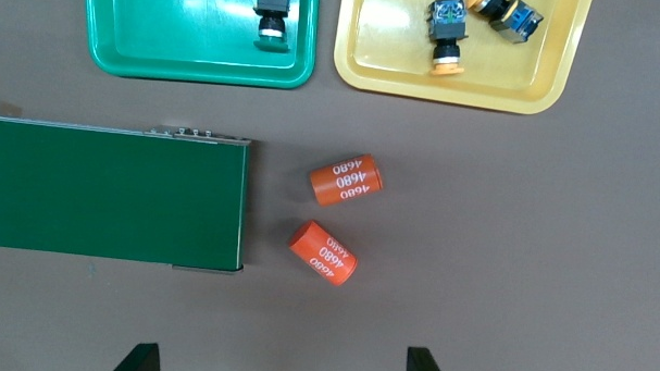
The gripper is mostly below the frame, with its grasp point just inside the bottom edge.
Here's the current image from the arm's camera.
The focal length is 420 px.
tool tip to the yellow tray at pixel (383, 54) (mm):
411
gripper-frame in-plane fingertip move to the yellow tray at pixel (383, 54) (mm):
right: 94, up: 195
